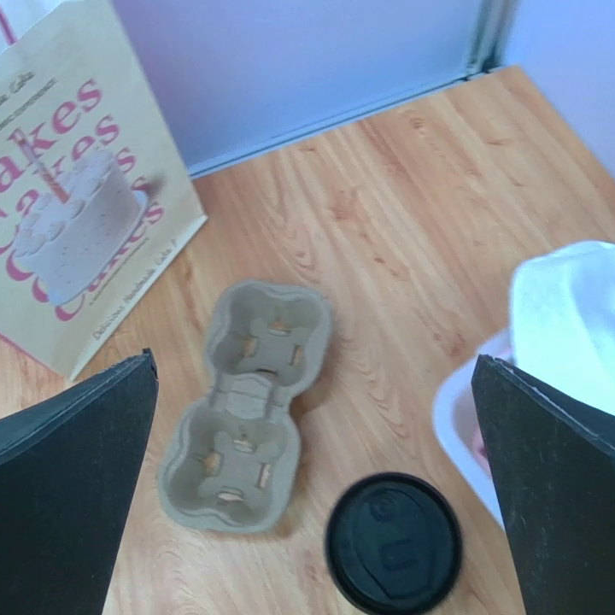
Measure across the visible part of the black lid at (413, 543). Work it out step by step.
Actual size: about 8.6 cm
Opposite edges: (325, 543), (462, 543)
Size in the image = 462 - 325 = 137 px
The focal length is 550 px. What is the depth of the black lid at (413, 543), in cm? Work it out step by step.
Distance from the camera = focal length * actual size / size in the image = 550 * 8.6 / 137 = 34.5 cm
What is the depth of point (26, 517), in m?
0.085
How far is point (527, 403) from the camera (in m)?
0.112
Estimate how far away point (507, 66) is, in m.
0.656
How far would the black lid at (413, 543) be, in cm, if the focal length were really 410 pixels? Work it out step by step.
Distance from the camera = focal length * actual size / size in the image = 410 * 8.6 / 137 = 25.7 cm
